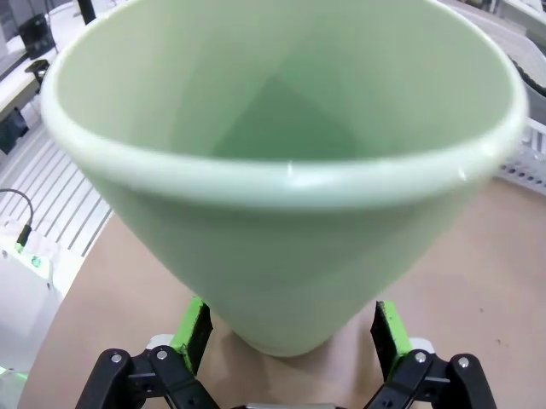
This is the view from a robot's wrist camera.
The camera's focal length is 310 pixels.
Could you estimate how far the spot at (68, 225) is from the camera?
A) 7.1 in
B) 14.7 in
B) 14.7 in
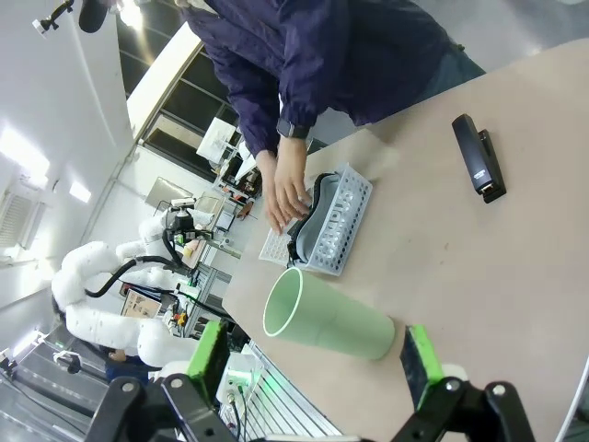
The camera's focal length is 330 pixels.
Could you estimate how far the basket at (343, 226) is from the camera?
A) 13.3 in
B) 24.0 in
B) 24.0 in
